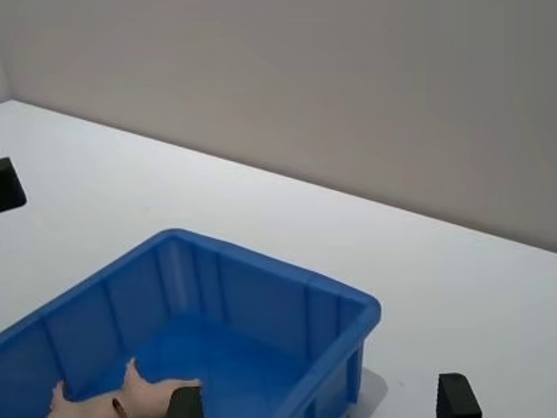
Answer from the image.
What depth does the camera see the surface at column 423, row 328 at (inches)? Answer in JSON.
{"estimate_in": 16.3}
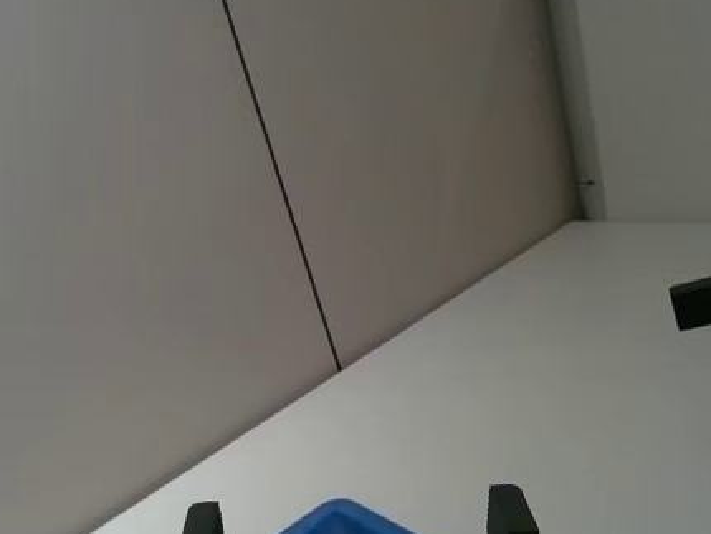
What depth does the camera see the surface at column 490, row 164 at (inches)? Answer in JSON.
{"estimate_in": 30.4}
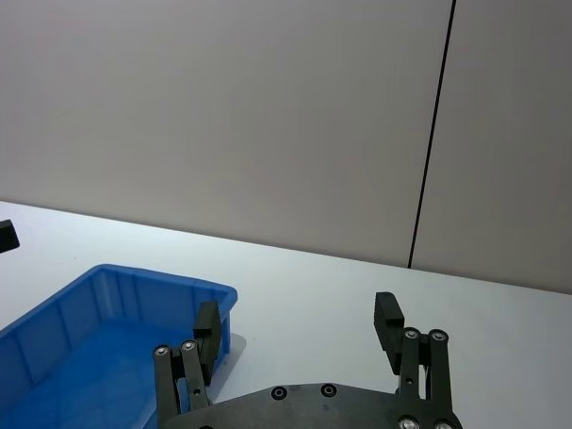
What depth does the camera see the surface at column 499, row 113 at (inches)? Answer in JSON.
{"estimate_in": 18.2}
